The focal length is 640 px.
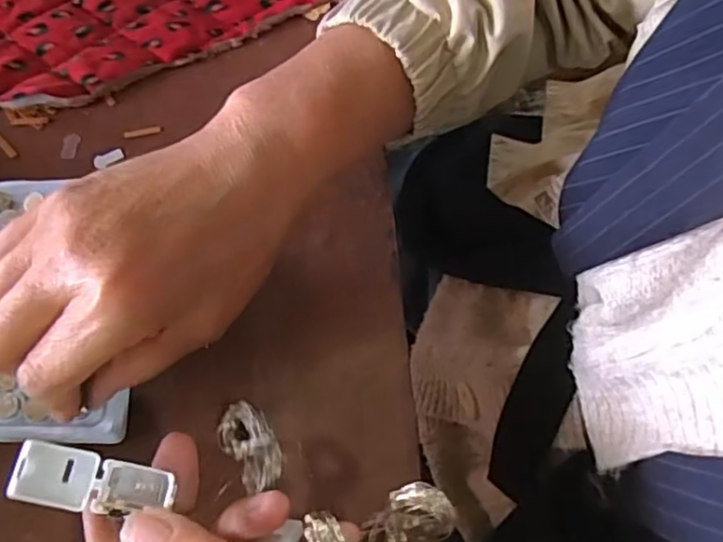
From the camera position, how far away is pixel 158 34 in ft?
1.31

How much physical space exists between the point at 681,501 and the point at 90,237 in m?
0.22

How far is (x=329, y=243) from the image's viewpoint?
0.35 meters

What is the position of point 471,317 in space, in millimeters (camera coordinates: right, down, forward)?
(72, 30, 430)

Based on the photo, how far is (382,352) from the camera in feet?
1.06

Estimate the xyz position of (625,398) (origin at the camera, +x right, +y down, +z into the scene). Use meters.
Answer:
(0.110, 0.053, 0.279)

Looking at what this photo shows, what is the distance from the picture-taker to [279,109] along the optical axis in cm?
26.3

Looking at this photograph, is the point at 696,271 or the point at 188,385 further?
the point at 188,385

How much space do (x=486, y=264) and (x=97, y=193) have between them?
26.6 cm

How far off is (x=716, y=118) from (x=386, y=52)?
13.5 cm

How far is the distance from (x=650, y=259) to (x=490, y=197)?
0.22 metres

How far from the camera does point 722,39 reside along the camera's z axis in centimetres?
22.6

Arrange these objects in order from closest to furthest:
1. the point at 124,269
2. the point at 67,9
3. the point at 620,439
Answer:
the point at 124,269, the point at 620,439, the point at 67,9

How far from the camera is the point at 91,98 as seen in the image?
37.9cm

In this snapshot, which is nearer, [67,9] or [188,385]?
[188,385]

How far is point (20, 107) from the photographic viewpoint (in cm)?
37.5

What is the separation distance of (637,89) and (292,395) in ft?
0.65

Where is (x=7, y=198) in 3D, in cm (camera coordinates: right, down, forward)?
(-18.1, -3.7, 31.5)

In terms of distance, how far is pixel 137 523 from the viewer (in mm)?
207

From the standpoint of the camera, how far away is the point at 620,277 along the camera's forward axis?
0.865 feet

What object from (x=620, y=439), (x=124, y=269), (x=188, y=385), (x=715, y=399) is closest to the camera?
(x=124, y=269)

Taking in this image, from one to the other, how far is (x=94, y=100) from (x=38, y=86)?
3.2 cm

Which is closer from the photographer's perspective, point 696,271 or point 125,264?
point 125,264
